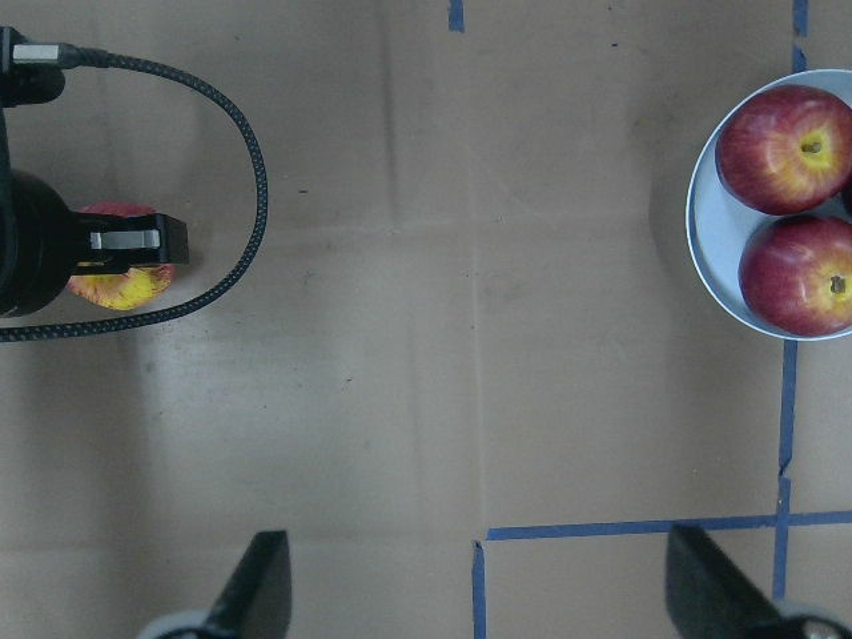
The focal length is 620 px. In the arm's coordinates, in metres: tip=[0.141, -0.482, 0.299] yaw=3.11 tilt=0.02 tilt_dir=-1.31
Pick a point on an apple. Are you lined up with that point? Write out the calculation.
Apple: pixel (786, 145)
Going straight down, the gripper lands at: (450, 363)
Gap right in the picture: about 0.201 m
Gap up in the picture: about 0.138 m
Picture right, in the arm's axes = (cos(yaw), sin(yaw)) = (cos(3.11), sin(3.11)) = (-1.000, 0.032)
Picture up, in the arm's axes = (-sin(yaw), cos(yaw)) = (-0.032, -1.000)
Move = gap right * picture right + gap up * picture up = 0.201 * (-1.000, 0.032) + 0.138 * (-0.032, -1.000) = (-0.205, -0.132) m
Target = tip + move = (0.141, -0.482) + (-0.205, -0.132) = (-0.064, -0.614) m
Length of the move = sqrt((-0.205)^2 + (-0.132)^2) = 0.244 m
Lined up (within 0.02 m)? 0.244 >= 0.02, so no
